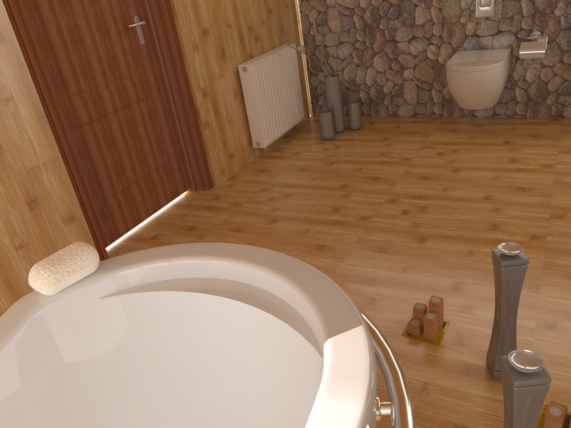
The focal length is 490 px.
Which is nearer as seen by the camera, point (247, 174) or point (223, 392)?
point (223, 392)

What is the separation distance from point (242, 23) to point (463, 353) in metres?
2.64

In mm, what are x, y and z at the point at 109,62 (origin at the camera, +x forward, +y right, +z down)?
(2663, -948, -818)

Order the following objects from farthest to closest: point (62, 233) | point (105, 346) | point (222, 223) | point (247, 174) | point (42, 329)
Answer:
point (247, 174) > point (222, 223) > point (62, 233) > point (105, 346) > point (42, 329)

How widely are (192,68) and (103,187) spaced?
91 centimetres

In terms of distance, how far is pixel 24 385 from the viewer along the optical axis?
1.10 metres

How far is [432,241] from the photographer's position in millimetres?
2378

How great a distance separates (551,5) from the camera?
10.6ft

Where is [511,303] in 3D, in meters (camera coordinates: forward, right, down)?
(1.47, 0.67, 0.27)

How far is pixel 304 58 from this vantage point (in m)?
4.23

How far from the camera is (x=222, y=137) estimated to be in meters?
3.36

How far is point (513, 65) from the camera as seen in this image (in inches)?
138

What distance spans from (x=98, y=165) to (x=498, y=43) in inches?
110

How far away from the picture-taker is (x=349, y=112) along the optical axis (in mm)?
3909

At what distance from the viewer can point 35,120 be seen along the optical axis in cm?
216

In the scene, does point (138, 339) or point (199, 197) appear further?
point (199, 197)

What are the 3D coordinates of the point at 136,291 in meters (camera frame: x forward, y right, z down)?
(1.21, -0.36, 0.19)

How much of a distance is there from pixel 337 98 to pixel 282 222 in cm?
148

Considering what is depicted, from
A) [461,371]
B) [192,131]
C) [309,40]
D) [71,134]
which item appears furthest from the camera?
[309,40]

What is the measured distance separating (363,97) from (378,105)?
139 millimetres

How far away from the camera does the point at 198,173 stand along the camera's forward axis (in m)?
3.27

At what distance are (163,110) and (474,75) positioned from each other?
6.52ft

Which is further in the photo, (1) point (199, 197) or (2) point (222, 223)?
(1) point (199, 197)
